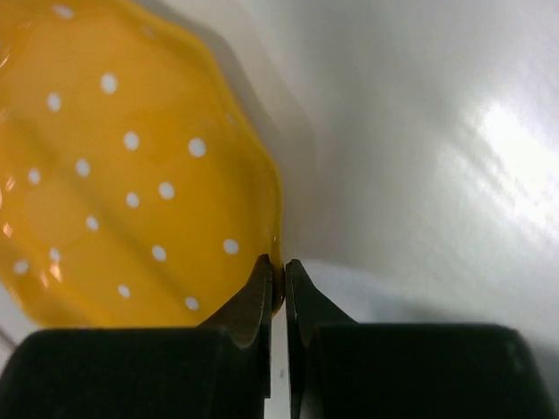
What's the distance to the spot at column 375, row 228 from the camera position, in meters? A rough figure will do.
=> 0.14 m
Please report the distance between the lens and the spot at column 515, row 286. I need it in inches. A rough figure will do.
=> 5 in
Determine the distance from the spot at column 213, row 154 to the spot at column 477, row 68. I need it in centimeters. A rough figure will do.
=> 10 cm
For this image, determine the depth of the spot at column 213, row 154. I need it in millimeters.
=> 142 mm
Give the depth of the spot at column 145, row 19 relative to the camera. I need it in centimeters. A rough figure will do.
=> 13 cm
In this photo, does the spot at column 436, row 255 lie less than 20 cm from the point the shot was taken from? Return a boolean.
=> true
